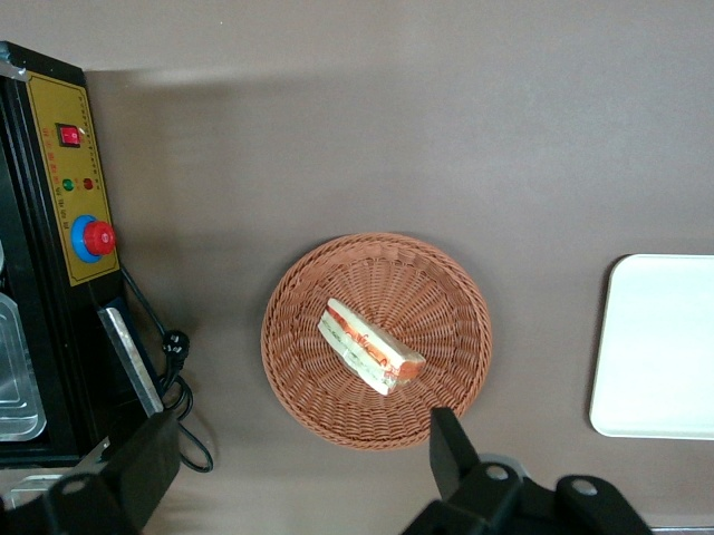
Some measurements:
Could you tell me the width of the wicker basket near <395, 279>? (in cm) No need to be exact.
Just about 29 centimeters.
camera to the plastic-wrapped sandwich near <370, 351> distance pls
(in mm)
Roughly 507 millimeters from the viewpoint.
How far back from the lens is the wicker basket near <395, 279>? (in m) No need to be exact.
Roughly 0.58 meters.
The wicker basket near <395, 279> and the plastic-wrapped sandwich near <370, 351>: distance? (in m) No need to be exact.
0.11 meters or so.
